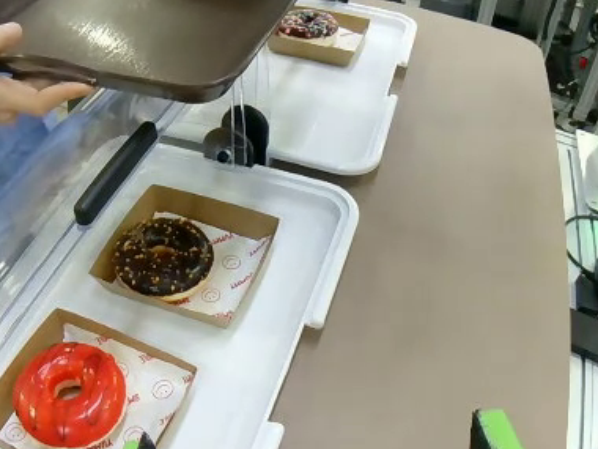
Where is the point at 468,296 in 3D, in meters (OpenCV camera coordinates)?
(0.170, 0.070, 0.553)

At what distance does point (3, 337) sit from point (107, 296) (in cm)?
23.4

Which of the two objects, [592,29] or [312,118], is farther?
[592,29]

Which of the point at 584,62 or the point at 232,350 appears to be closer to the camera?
the point at 232,350

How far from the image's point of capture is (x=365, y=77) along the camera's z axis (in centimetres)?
81.1

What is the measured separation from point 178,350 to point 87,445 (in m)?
0.12

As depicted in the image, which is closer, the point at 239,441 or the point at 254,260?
the point at 239,441

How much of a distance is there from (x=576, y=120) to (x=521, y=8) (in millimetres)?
723

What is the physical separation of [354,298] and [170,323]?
174mm

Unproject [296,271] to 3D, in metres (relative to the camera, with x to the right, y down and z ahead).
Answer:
(-0.002, 0.045, 0.545)

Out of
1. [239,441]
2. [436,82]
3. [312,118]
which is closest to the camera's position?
[239,441]

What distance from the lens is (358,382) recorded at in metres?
0.47

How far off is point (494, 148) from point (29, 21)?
58.0 cm

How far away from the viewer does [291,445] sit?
1.408ft

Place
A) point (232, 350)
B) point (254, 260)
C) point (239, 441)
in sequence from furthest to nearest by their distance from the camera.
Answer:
point (254, 260) > point (232, 350) > point (239, 441)

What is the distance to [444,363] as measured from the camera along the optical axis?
1.626ft

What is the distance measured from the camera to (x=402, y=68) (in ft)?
2.79

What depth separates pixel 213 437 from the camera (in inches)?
16.56

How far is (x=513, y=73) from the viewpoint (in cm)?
89.0

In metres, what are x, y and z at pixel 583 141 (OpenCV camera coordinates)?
(0.557, -0.170, 1.020)

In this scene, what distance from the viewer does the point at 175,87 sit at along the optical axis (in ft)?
1.24

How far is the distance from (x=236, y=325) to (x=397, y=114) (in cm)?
40.4

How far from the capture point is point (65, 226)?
316 mm
